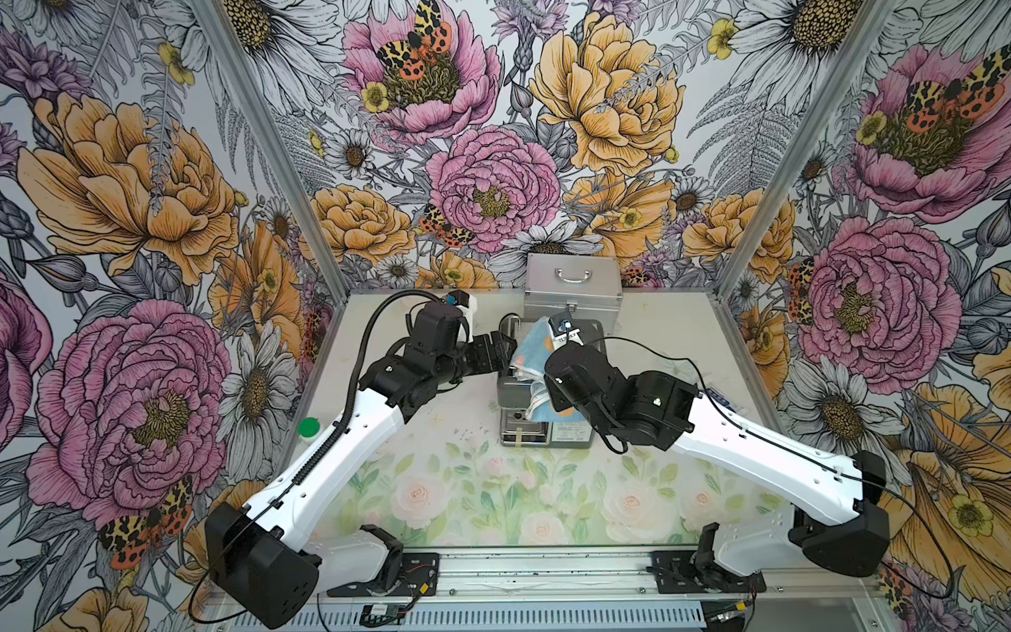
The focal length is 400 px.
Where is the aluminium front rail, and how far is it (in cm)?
(500, 579), 76.5 cm
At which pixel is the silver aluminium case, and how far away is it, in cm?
(578, 287), 104.3 cm
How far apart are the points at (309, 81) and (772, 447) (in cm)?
102.7
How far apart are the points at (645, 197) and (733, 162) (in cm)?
21.1
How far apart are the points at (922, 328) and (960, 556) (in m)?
0.35
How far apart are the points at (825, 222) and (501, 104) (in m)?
0.75
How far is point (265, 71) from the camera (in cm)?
81.1
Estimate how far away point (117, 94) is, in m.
0.57
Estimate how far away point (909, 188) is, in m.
0.69
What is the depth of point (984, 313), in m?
0.58
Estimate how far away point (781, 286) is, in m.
1.01
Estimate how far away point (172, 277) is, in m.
0.66
